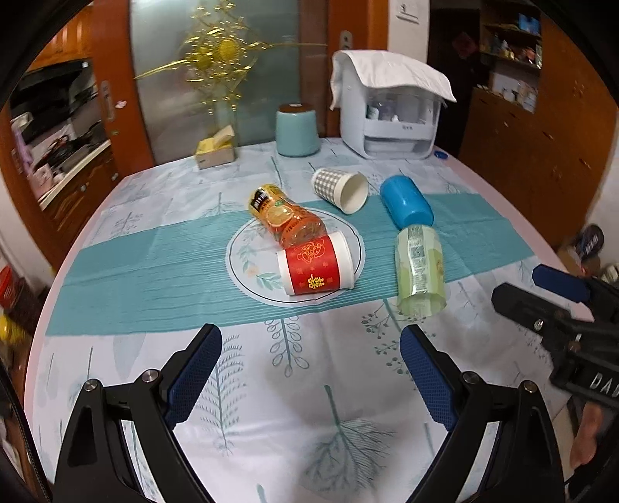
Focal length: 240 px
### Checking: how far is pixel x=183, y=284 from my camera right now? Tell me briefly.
About 299 mm from the camera.

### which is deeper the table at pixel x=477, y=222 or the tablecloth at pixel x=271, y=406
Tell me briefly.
The table.

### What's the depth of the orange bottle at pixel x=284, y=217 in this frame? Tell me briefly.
Depth: 303 mm.

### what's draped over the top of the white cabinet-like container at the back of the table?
a white cloth

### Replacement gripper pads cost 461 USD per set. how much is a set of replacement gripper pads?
A set costs 461 USD.

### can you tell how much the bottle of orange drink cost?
No, the photo doesn't show what it cost.

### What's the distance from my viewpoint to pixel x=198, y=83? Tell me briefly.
Looks like 509 mm.

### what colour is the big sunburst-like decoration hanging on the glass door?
It's gold.

